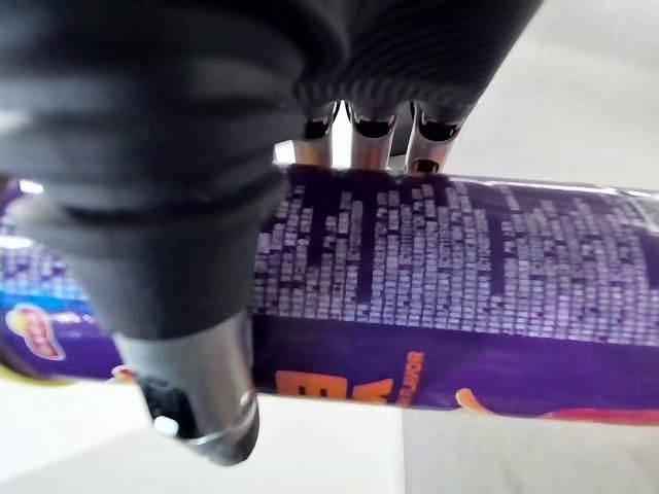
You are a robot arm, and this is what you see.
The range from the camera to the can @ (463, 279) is 0.08m.
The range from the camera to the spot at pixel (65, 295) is 0.08m.
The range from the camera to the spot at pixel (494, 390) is 0.09m.
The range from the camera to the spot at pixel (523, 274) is 0.08m.
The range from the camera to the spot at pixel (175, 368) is 0.06m.
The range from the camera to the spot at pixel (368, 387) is 0.09m.
